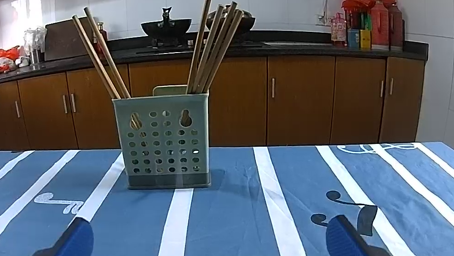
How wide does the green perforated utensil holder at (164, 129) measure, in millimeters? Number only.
129
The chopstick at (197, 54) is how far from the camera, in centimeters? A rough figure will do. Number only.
35
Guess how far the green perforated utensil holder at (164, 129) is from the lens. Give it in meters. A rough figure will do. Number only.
0.39
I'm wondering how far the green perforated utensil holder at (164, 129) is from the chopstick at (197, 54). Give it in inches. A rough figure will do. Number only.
4
